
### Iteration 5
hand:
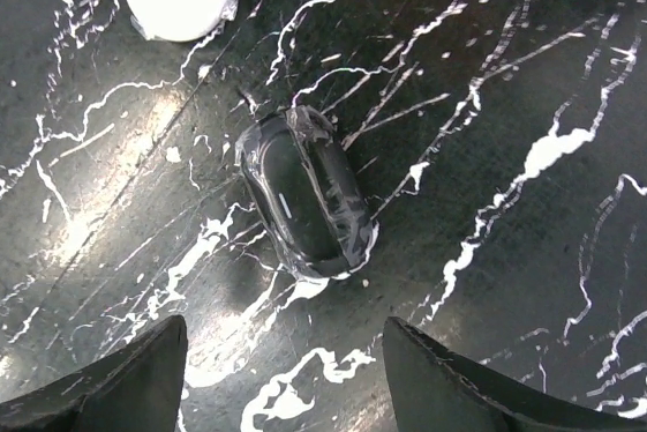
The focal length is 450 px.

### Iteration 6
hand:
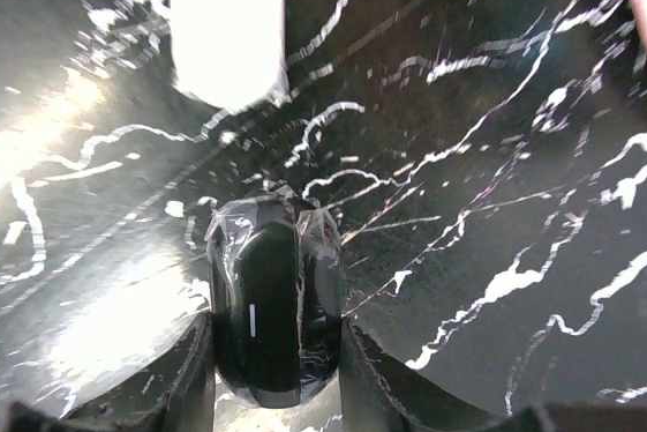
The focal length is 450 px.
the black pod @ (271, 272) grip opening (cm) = 4

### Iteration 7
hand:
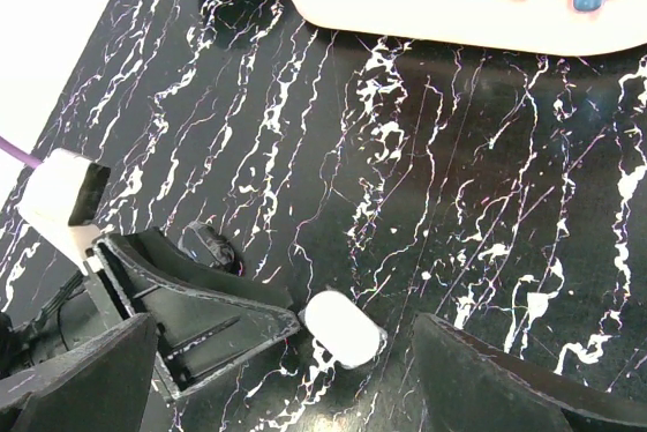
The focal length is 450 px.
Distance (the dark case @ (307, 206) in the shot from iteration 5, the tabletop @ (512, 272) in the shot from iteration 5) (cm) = 10
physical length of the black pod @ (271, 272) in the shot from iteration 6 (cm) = 6
